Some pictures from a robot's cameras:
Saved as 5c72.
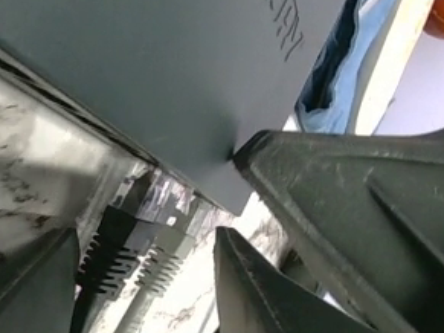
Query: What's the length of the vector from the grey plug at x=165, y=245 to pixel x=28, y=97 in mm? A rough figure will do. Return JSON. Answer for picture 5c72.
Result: {"answer_mm": 74}
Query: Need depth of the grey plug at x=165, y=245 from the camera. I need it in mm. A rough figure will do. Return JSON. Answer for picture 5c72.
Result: {"answer_mm": 172}
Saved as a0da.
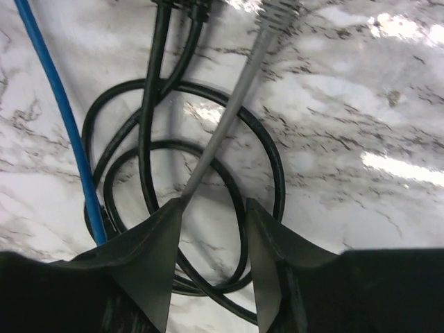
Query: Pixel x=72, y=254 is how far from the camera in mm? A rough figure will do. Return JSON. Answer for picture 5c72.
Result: {"answer_mm": 143}
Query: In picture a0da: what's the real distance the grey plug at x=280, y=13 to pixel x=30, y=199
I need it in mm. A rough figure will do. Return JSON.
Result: {"answer_mm": 229}
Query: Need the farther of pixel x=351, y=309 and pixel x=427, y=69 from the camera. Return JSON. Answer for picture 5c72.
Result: {"answer": "pixel x=427, y=69"}
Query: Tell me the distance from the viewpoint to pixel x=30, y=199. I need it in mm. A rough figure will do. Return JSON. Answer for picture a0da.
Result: {"answer_mm": 219}
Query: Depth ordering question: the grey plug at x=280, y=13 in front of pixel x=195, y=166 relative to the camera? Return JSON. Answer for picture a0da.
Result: {"answer": true}
